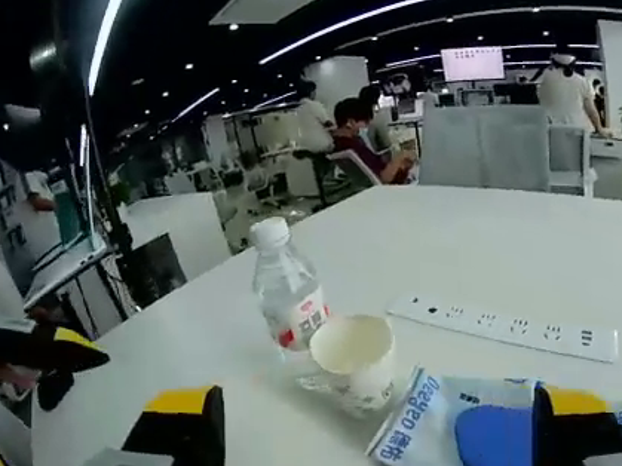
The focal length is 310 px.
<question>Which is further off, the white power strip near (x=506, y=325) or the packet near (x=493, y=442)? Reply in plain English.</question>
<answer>The white power strip is deeper.</answer>
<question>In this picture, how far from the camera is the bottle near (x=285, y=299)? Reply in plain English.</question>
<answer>Maybe 280 mm.</answer>
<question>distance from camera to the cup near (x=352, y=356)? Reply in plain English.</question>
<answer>Somewhere near 247 mm.</answer>
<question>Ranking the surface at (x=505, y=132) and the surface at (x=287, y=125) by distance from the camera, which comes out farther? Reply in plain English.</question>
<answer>The surface at (x=287, y=125) is deeper.</answer>
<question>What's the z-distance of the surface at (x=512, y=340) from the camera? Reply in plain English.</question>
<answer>I'd estimate 283 mm.</answer>
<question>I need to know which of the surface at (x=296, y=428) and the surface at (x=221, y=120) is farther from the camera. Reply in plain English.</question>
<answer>The surface at (x=221, y=120) is farther.</answer>
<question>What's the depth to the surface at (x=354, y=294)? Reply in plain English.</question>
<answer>472 mm or so.</answer>
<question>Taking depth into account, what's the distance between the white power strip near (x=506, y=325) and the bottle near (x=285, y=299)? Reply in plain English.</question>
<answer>Close to 259 mm.</answer>
